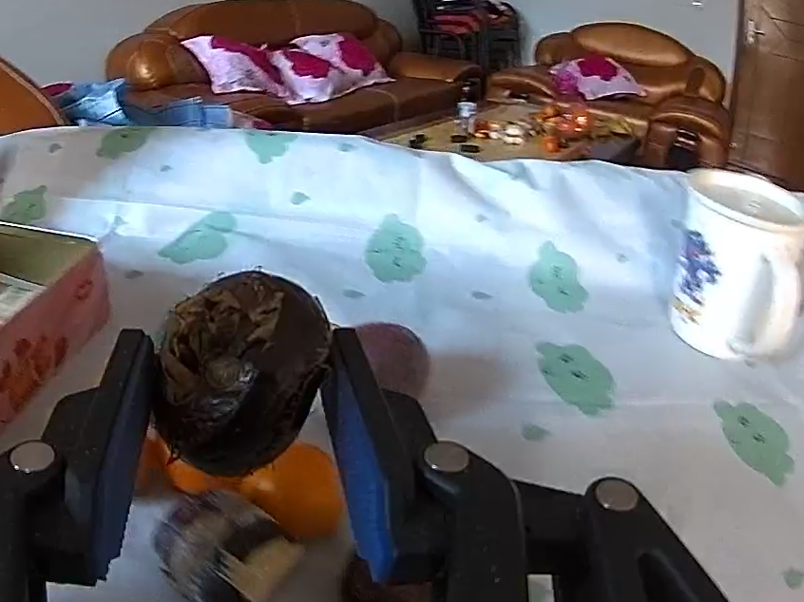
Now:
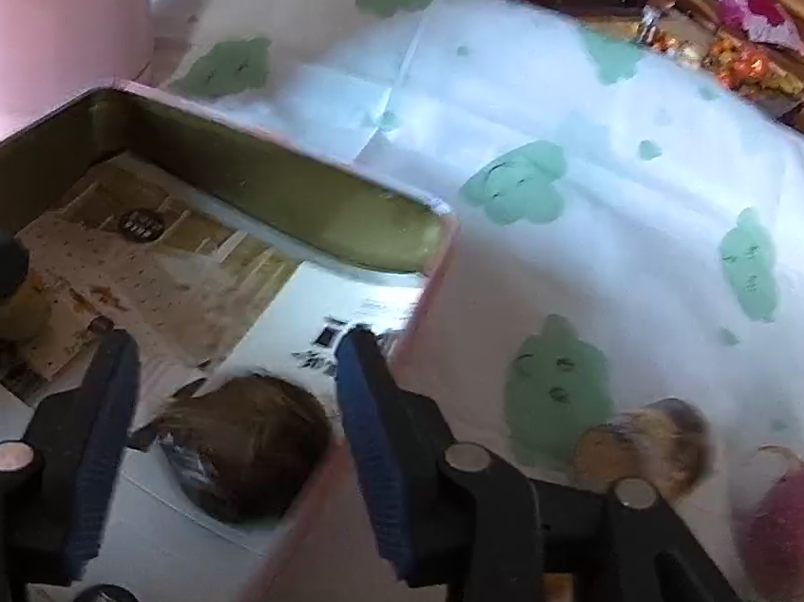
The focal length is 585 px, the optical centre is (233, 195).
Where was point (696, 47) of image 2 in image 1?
[519, 123]
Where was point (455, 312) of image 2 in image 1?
[127, 304]
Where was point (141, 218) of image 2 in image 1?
out of view
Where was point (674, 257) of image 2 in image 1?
[316, 258]
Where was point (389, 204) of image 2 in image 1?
[73, 247]
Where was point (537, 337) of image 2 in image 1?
hidden
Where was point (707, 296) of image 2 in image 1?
[342, 275]
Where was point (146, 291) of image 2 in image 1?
out of view
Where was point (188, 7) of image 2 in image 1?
out of view
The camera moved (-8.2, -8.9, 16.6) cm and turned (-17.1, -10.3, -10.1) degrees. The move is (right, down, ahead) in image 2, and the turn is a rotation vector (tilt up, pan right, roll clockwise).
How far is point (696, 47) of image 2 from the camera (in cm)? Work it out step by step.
In image 1: (519, 123)
Lens distortion: too large to triangulate
Depth ≈ 144.9 cm
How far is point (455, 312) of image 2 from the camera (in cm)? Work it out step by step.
In image 1: (127, 304)
Lens distortion: too large to triangulate
Depth ≈ 20.5 cm
